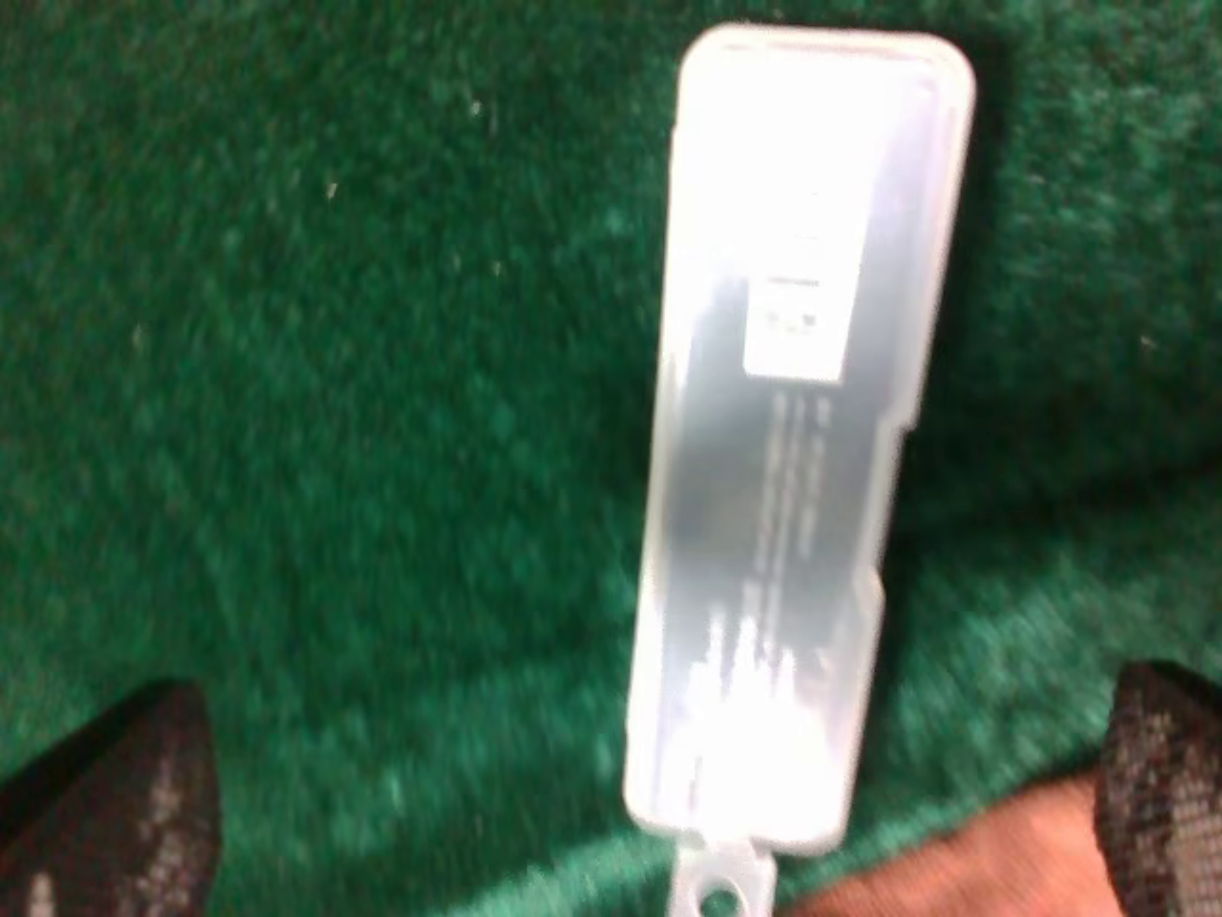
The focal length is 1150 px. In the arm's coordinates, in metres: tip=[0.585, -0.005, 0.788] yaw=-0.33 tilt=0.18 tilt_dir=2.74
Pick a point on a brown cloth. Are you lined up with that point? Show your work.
Brown cloth: pixel (953, 872)
Where the gripper would land: (700, 542)
Error right in the picture ≈ 0.042 m
Error up in the picture ≈ -0.062 m
Picture right, in the arm's axes = (cos(yaw), sin(yaw)) = (cos(-0.33), sin(-0.33)) = (0.946, -0.324)
Picture up, in the arm's axes = (-sin(yaw), cos(yaw)) = (0.324, 0.946)
Move = error right × picture right + error up × picture up = 0.042 × (0.946, -0.324) + (-0.062) × (0.324, 0.946) = (0.020, -0.072) m
Goal = tip + move = (0.585, -0.005) + (0.020, -0.072) = (0.605, -0.077) m
Distance to move = √(0.020² + (-0.072)²) = 0.075 m
Lined up (within 0.02 m)? 0.075 ≥ 0.02, so no
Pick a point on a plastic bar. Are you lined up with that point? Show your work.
Plastic bar: pixel (800, 421)
Where the gripper would land: (700, 542)
Error right in the picture ≈ 0.013 m
Error up in the picture ≈ 0.020 m
Picture right, in the arm's axes = (cos(yaw), sin(yaw)) = (cos(-0.33), sin(-0.33)) = (0.946, -0.324)
Picture up, in the arm's axes = (-sin(yaw), cos(yaw)) = (0.324, 0.946)
Move = error right × picture right + error up × picture up = 0.013 × (0.946, -0.324) + 0.020 × (0.324, 0.946) = (0.019, 0.015) m
Goal = tip + move = (0.585, -0.005) + (0.019, 0.015) = (0.604, 0.010) m
Distance to move = √(0.019² + 0.015²) = 0.024 m
Lined up (within 0.02 m)? 0.024 ≥ 0.02, so no
